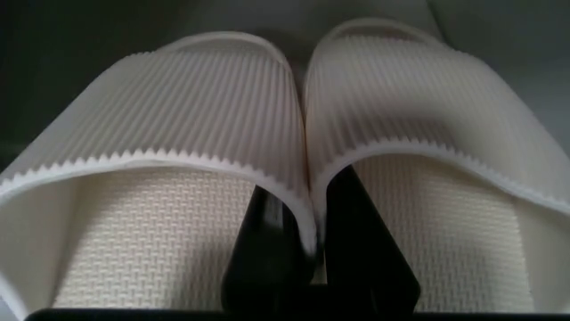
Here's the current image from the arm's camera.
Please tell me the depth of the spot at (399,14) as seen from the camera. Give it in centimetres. About 29.1cm
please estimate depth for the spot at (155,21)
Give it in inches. About 9.8in
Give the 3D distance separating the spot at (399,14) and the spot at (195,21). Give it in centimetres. About 19.8cm
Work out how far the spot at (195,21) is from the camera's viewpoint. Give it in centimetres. About 25.3cm
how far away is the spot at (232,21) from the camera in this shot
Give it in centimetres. About 25.7cm
